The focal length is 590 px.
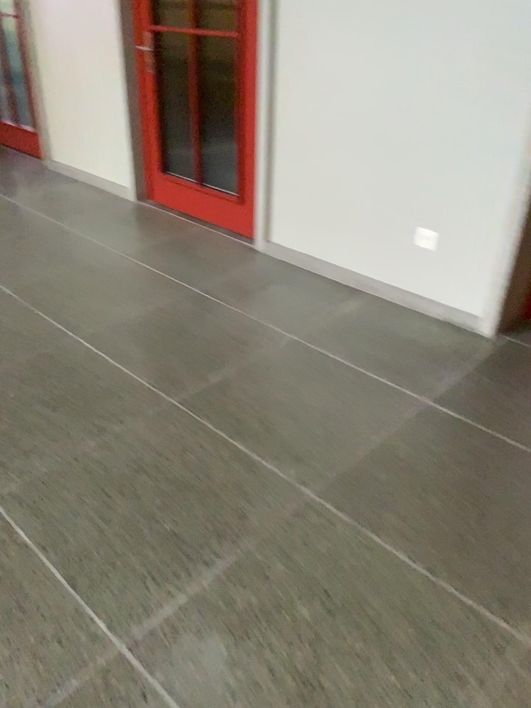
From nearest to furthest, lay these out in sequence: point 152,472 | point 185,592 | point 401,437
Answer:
1. point 185,592
2. point 152,472
3. point 401,437

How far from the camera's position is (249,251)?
11.5 ft

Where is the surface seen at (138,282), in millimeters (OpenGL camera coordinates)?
(-665, 339, -3090)

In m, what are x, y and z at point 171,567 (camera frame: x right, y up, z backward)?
(-0.25, -0.59, -1.57)

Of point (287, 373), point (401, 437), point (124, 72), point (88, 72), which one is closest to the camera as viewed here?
point (401, 437)

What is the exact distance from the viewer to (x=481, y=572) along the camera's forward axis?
157 cm

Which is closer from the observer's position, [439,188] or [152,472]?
[152,472]

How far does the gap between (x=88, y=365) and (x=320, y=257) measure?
4.68 feet

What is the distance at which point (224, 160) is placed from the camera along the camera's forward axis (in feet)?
13.8

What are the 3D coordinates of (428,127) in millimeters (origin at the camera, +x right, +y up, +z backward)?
(710, 947, -2535)

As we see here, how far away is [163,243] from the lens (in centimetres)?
358

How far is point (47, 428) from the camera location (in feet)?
6.72

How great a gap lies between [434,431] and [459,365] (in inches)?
19.2

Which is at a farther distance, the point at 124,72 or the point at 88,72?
the point at 88,72

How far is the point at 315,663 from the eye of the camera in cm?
134

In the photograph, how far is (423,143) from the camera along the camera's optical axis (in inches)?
102

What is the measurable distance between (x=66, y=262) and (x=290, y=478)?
6.79 ft

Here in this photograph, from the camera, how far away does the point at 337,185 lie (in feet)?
9.80

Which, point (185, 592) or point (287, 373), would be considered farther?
point (287, 373)

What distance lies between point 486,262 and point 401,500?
1.26 m

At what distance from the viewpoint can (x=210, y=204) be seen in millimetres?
3812

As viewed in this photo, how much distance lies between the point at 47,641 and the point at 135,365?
1.20 metres

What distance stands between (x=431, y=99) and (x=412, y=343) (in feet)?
3.41
